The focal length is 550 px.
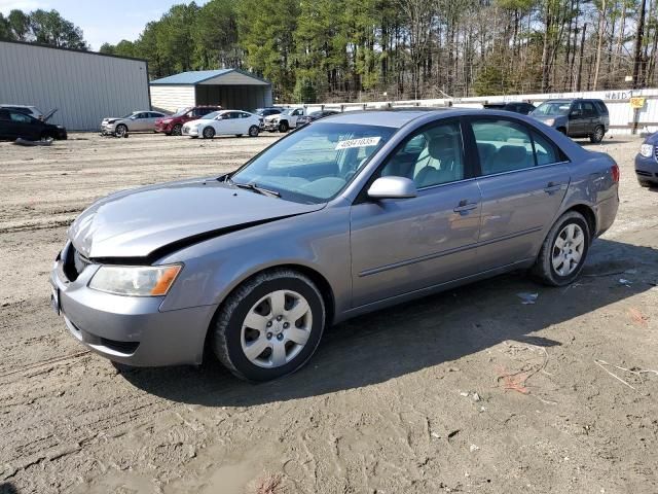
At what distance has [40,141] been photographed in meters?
25.7

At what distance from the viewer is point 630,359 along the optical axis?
150 inches

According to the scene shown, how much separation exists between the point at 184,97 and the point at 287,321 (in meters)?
55.1

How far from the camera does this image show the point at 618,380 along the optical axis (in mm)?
3549

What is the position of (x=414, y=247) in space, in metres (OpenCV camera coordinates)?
(0.62, 0.00, 3.94)

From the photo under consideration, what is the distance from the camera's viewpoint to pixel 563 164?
5.05 meters

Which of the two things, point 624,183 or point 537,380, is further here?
point 624,183

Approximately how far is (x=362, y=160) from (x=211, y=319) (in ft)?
5.23

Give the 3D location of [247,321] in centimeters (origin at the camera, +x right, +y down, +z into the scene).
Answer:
(-49, 45, 326)

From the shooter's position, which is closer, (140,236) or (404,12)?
(140,236)

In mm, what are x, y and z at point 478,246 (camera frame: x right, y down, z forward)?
(1195, -4, 4355)

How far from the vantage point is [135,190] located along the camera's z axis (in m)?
4.32

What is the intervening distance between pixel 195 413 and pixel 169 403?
21 cm

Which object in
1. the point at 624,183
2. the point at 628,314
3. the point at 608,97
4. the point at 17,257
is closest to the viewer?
the point at 628,314

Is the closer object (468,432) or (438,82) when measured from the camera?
(468,432)

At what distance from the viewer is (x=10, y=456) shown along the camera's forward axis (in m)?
2.75

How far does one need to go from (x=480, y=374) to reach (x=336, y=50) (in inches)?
2823

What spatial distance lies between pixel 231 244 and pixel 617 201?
4.29 metres

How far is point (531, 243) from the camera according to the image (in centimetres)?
480

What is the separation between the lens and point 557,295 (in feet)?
16.4

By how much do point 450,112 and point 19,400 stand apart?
3.66m

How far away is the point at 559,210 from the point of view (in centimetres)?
492

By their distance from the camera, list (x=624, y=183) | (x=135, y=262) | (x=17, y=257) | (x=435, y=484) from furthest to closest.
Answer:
1. (x=624, y=183)
2. (x=17, y=257)
3. (x=135, y=262)
4. (x=435, y=484)
